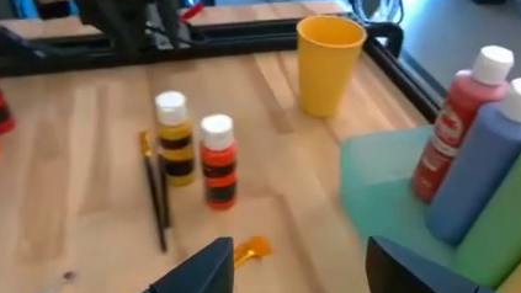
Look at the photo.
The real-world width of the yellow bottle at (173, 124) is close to 3.1 centimeters.
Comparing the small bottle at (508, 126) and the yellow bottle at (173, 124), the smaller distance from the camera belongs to the small bottle.
